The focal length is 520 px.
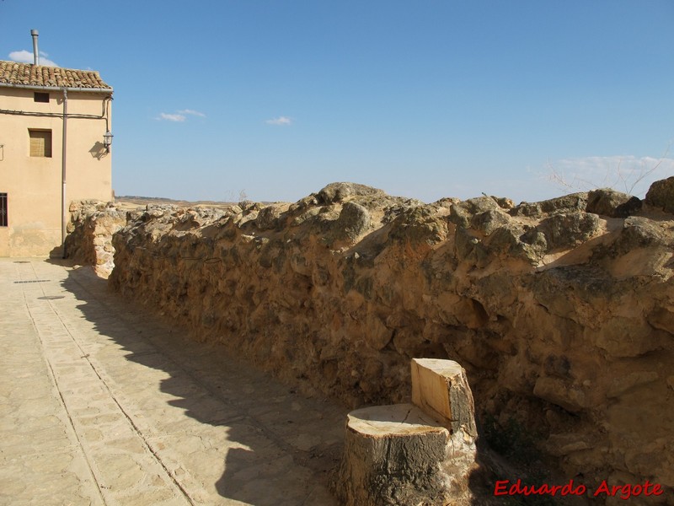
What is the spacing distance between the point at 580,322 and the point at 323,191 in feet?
11.6

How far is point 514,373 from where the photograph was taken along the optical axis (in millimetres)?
3596

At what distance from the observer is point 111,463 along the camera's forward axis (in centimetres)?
386

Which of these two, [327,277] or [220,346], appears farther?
[220,346]

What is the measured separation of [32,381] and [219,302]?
2322 mm

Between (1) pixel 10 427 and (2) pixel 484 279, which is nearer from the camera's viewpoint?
(2) pixel 484 279

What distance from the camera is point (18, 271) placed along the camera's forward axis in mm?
13695

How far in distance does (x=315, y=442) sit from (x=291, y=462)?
1.14 ft

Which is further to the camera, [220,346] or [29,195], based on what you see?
[29,195]

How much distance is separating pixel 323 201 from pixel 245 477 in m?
3.31

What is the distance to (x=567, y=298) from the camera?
326 cm

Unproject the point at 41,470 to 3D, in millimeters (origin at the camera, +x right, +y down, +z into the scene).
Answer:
(-2120, 1558, 3746)

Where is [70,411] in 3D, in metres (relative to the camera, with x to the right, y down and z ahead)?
(-2.45, 1.46, 4.80)

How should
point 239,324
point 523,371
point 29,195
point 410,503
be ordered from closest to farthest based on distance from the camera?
point 410,503, point 523,371, point 239,324, point 29,195

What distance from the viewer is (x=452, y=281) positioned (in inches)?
155

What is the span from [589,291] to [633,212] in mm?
1129

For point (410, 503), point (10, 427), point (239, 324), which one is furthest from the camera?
point (239, 324)

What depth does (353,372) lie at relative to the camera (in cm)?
464

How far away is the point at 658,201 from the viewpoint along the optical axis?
151 inches

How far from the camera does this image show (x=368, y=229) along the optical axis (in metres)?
5.24

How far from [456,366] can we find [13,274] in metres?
13.2

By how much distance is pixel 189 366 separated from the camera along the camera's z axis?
6.14 metres

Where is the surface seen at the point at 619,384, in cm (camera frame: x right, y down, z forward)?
(164, 77, 303)
